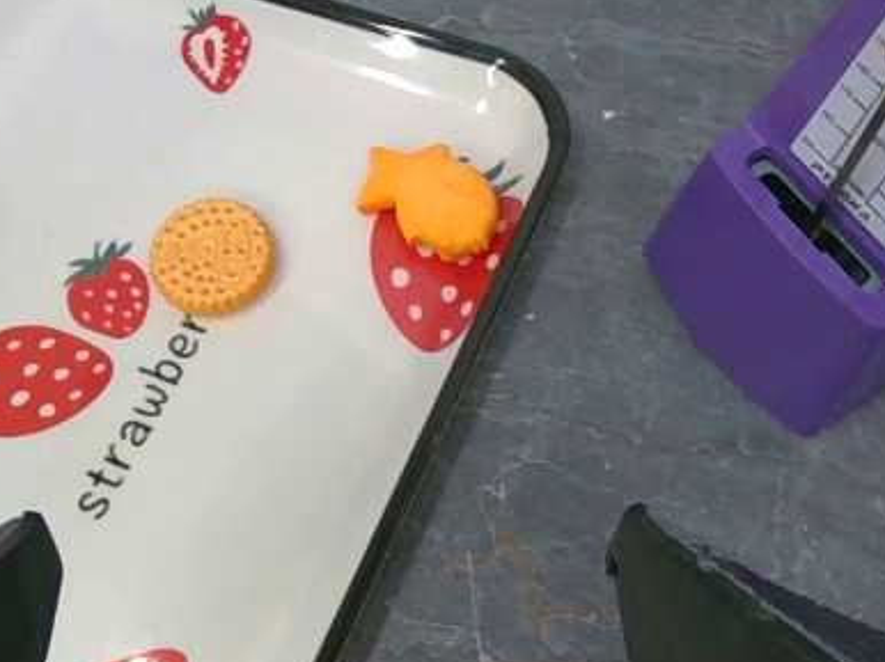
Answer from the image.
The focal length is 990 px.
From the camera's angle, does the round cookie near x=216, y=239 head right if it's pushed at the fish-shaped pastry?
Yes.
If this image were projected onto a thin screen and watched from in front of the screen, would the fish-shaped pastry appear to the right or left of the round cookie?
Right.
